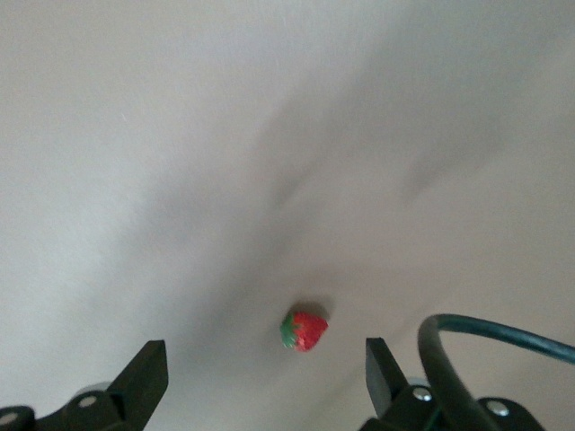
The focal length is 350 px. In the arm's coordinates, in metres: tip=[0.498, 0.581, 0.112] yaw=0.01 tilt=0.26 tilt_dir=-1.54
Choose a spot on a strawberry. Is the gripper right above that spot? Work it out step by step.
Strawberry: pixel (302, 328)
Going straight down, the gripper lands at: (273, 241)
Error right in the picture ≈ 0.021 m
Error up in the picture ≈ -0.067 m
Picture right, in the arm's axes = (cos(yaw), sin(yaw)) = (cos(0.01), sin(0.01)) = (1.000, 0.010)
Picture up, in the arm's axes = (-sin(yaw), cos(yaw)) = (-0.010, 1.000)
Move = error right · picture right + error up · picture up = 0.021 · (1.000, 0.010) + (-0.067) · (-0.010, 1.000) = (0.022, -0.067) m
Target = tip + move = (0.498, 0.581) + (0.022, -0.067) = (0.520, 0.514) m
Distance to move = √(0.022² + (-0.067)²) = 0.071 m
Lined up (within 0.02 m)? 0.071 ≥ 0.02, so no
